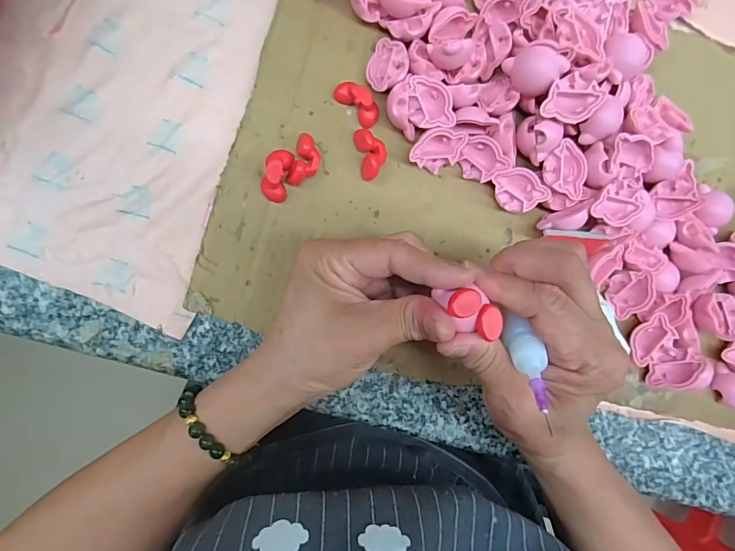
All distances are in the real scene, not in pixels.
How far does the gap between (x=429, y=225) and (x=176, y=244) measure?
16.1 cm

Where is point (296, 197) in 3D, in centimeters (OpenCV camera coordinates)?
(-4.5, -4.9, 27.0)

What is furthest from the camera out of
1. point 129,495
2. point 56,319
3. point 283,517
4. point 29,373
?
point 29,373

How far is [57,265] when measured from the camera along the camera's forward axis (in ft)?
0.824

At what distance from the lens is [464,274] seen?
0.199m

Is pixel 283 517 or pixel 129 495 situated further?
pixel 129 495

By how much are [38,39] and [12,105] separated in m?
0.041

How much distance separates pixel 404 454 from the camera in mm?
308

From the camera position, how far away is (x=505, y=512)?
0.235m

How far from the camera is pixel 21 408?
1166 millimetres

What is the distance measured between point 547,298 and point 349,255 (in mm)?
97

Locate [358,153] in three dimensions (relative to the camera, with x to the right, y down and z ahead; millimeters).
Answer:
(-6, -79, 276)

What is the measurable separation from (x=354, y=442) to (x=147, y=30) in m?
0.304

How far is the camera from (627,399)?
1.023 feet

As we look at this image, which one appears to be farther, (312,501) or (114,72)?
(114,72)

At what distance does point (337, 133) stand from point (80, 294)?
185mm

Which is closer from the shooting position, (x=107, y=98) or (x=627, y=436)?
(x=107, y=98)

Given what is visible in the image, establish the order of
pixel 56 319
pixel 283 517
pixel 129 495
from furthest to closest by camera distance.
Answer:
pixel 56 319 > pixel 129 495 > pixel 283 517

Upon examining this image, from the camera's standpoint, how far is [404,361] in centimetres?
28.6

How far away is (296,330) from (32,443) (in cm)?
139.2

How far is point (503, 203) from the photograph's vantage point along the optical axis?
285mm

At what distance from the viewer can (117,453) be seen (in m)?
0.231

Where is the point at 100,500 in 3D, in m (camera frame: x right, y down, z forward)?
(-0.137, 0.116, 0.219)
